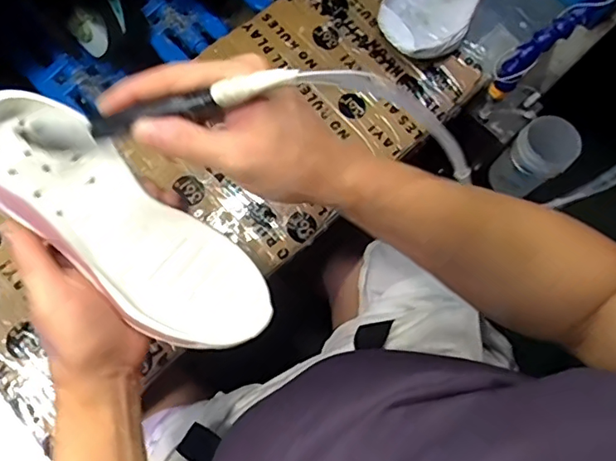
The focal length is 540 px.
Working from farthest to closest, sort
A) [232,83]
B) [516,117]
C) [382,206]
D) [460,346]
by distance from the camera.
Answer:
1. [516,117]
2. [460,346]
3. [382,206]
4. [232,83]

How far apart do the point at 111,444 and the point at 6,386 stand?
19.3 cm

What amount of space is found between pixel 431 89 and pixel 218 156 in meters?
0.409

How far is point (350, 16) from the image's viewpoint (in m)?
0.653

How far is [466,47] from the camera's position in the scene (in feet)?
2.181

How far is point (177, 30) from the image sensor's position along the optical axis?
0.658 metres

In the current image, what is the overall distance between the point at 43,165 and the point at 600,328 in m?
0.382

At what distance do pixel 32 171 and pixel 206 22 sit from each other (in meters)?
0.407

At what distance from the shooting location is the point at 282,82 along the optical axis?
278mm

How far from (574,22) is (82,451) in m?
0.603

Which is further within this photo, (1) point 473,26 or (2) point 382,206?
(1) point 473,26

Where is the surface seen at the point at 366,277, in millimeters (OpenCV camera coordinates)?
(70, 56, 666)

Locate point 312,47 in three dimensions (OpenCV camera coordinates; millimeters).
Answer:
(5, -216, 631)

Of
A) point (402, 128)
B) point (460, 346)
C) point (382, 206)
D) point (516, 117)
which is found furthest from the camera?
point (516, 117)

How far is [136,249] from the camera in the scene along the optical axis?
384 millimetres

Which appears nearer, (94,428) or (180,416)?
(94,428)

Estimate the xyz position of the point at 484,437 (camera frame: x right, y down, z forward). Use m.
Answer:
(0.084, 0.099, 0.271)

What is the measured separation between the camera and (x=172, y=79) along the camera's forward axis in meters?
0.295

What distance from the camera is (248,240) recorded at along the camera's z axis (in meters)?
0.555

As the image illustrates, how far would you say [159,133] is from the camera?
0.299 metres

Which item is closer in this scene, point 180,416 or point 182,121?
point 182,121

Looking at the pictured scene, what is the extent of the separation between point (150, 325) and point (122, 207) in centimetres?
8.5

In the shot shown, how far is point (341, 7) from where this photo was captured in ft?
2.150
